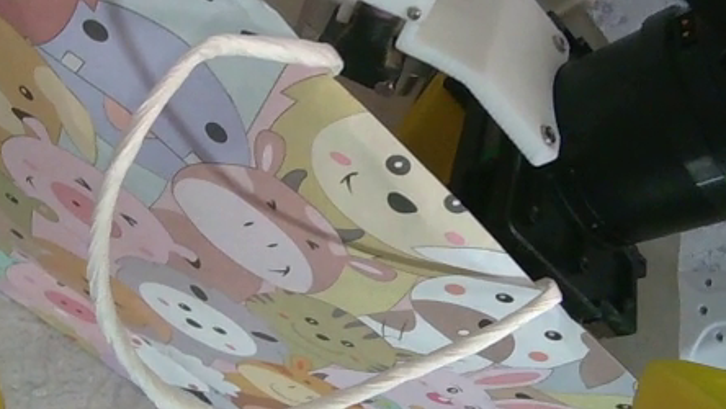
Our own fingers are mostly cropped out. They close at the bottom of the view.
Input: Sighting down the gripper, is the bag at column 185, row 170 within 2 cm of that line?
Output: No.
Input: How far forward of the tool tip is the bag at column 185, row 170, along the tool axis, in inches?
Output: Close to 3.4 in.
